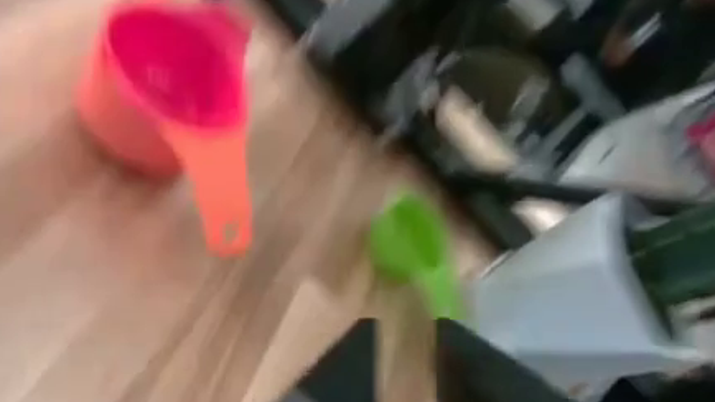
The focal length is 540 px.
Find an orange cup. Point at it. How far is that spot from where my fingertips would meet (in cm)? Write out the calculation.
Where the fingertips would meet: at (410, 344), depth ≈ 11.0 cm
Orange cup: at (162, 84), depth ≈ 31.5 cm
Forward = object depth - fingertip depth = 31.5 - 11.0 = 20.5 cm
Right of the fingertips ≈ -12.8 cm
Down from the fingertips ≈ -11.8 cm
Distance = √(forward² + right² + down²) = √(20.5² + (-12.8)² + (-11.8)²) = 26.9 cm
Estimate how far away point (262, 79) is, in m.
0.415
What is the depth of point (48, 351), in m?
0.233
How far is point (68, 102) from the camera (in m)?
0.290
